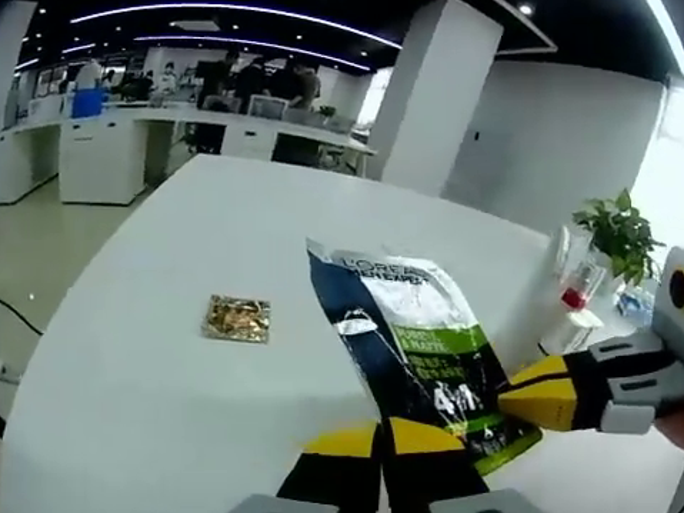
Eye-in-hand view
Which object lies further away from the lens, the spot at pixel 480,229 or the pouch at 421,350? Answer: In terms of distance to the camera, between the spot at pixel 480,229 and the pouch at 421,350 the larger belongs to the spot at pixel 480,229.
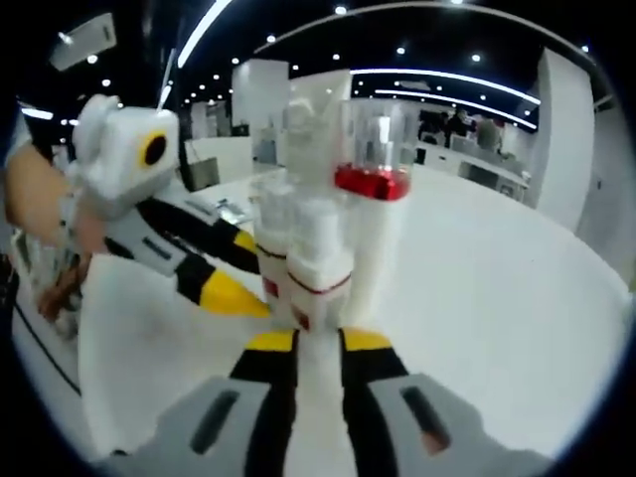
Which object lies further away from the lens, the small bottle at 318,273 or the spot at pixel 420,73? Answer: In terms of distance to the camera, between the small bottle at 318,273 and the spot at pixel 420,73 the larger belongs to the spot at pixel 420,73.
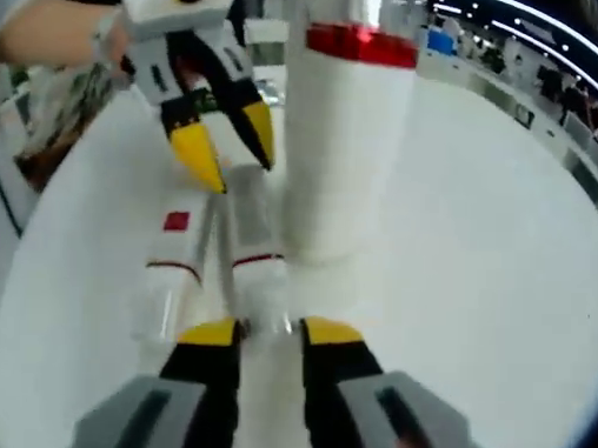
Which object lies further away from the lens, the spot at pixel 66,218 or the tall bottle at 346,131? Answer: In terms of distance to the camera, between the spot at pixel 66,218 and the tall bottle at 346,131 the larger belongs to the spot at pixel 66,218.
